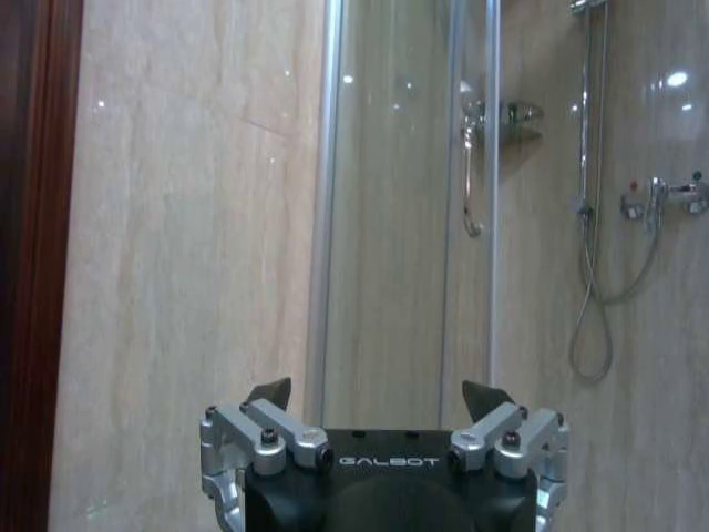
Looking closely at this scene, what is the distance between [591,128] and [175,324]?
1363 millimetres

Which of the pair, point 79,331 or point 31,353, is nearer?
point 31,353

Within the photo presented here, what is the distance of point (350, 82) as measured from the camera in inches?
38.70

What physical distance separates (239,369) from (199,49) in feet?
1.72

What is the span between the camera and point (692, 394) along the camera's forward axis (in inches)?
40.38

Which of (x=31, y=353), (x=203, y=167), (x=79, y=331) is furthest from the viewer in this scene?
(x=203, y=167)

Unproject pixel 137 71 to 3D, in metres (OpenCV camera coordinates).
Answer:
(-0.423, -0.278, 0.678)

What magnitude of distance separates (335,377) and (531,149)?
1.05 metres

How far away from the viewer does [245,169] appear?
81.8 centimetres

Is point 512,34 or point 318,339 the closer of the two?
point 318,339

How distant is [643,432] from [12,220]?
5.191 feet

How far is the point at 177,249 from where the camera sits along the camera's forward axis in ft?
2.38

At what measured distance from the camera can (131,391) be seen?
2.208 ft

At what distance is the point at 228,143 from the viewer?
79.3 centimetres

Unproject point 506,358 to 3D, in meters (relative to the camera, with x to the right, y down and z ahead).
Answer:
(0.573, 0.269, 1.410)

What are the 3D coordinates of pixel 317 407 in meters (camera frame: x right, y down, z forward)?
(-0.110, 0.266, 0.912)

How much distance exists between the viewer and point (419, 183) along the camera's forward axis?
738 mm

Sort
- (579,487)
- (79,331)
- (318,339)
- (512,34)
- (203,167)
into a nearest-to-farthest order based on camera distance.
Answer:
(79,331)
(203,167)
(318,339)
(579,487)
(512,34)

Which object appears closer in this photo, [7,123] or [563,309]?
[7,123]

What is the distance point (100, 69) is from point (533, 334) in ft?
4.59

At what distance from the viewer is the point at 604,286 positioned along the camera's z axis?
1.20 meters

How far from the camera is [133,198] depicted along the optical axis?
0.67m

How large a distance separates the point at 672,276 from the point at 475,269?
84.6 cm
